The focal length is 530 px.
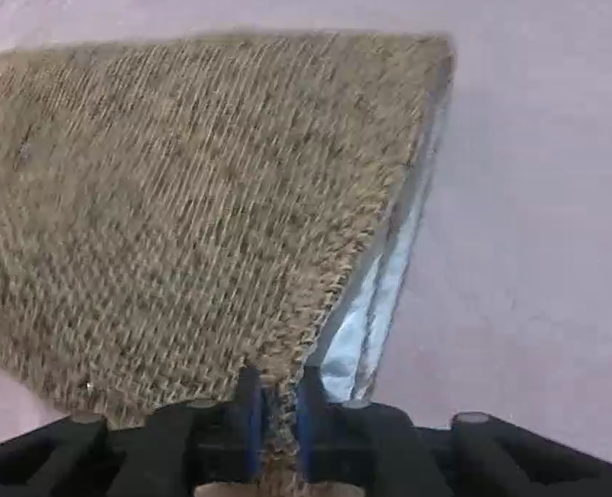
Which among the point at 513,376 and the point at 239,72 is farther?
the point at 239,72

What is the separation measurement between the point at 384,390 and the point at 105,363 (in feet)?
0.305

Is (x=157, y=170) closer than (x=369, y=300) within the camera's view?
No

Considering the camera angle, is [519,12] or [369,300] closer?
[369,300]

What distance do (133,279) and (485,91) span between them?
0.712ft

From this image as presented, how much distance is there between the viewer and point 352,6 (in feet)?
1.236

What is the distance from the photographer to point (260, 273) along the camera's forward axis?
0.172 metres

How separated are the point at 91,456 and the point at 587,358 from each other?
165 millimetres

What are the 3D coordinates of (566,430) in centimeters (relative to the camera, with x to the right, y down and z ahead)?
(8.6, 5.9, 15.4)

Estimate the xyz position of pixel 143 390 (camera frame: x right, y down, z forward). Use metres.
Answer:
(-0.049, 0.043, 0.153)

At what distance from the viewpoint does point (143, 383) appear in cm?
15.5

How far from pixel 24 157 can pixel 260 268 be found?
0.145 metres

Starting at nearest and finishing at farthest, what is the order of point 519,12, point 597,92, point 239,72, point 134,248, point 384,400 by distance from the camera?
point 384,400 → point 134,248 → point 239,72 → point 597,92 → point 519,12

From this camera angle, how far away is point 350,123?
0.212m

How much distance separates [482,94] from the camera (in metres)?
0.284

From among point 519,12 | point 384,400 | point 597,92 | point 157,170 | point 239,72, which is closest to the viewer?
point 384,400

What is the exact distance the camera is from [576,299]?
0.188m

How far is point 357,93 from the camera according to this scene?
22.2cm

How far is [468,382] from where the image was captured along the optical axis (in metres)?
0.171

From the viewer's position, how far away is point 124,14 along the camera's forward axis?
41.7 centimetres

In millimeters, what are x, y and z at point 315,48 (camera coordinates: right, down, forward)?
(5, -95, 245)

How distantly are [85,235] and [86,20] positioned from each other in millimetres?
319

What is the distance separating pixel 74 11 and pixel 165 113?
12.08 inches
